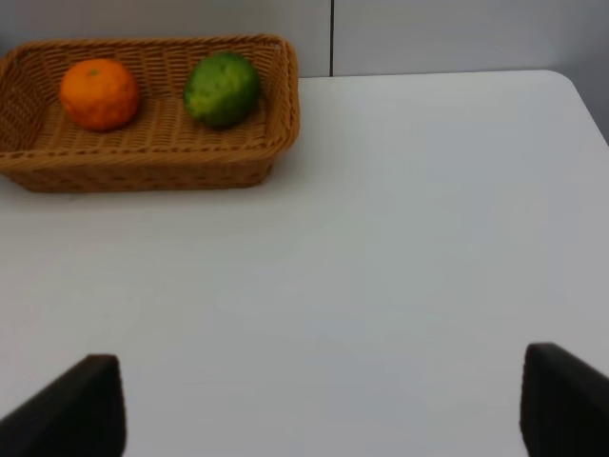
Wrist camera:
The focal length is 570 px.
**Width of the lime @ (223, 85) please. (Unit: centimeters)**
7.1

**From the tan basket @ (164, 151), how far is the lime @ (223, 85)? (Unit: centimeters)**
10.8

